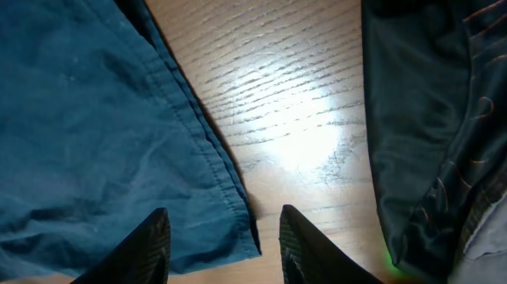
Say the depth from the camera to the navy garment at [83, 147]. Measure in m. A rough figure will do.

The navy garment at [83, 147] sits about 0.24 m away.

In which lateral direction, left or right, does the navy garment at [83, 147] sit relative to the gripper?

left

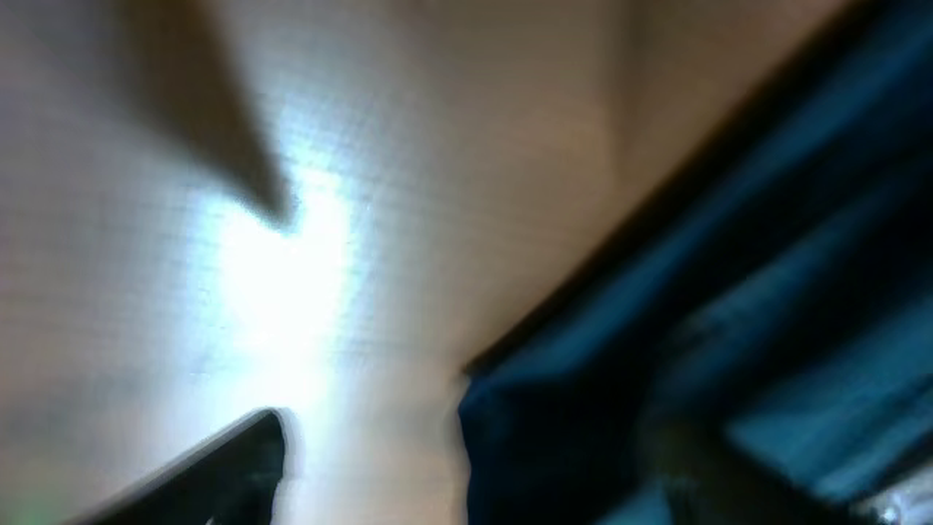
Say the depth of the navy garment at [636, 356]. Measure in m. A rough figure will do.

The navy garment sits about 0.15 m away.

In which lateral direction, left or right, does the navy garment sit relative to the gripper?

right

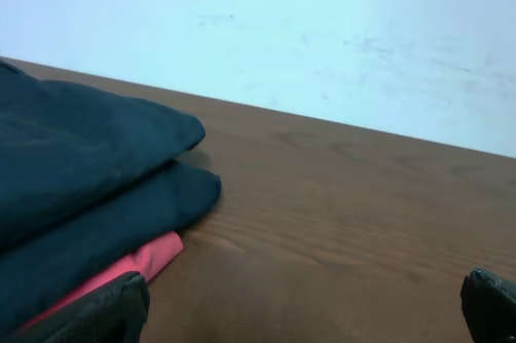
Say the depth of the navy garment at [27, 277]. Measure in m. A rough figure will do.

The navy garment at [27, 277] sits about 0.19 m away.

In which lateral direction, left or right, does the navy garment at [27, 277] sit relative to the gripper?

left

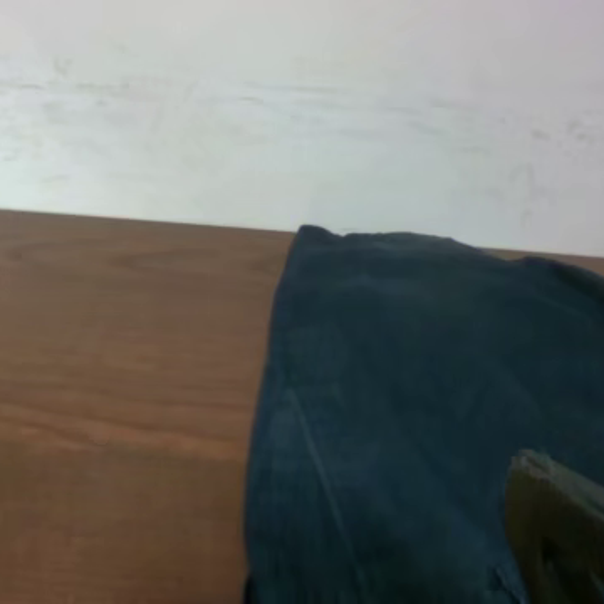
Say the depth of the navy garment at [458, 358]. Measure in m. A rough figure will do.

The navy garment sits about 0.38 m away.

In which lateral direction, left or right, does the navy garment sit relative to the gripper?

right

